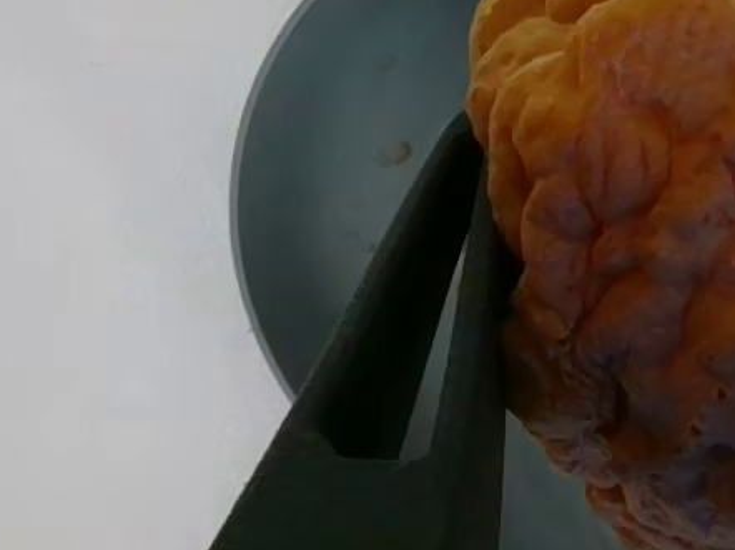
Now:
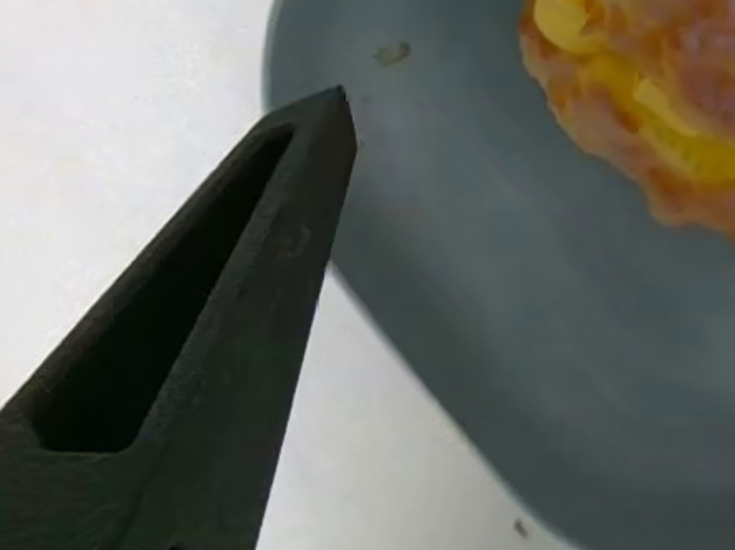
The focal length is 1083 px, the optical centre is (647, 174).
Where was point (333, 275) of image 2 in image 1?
hidden
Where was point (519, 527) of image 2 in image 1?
out of view
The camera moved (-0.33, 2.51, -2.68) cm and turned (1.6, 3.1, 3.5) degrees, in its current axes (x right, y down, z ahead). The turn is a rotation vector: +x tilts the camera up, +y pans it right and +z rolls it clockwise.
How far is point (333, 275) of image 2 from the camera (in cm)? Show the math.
Match in image 1: hidden, so can't triangulate
Estimated depth ≈ 19.5 cm
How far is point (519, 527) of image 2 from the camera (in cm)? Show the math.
Match in image 1: out of view, so can't triangulate
Estimated depth ≈ 20.5 cm
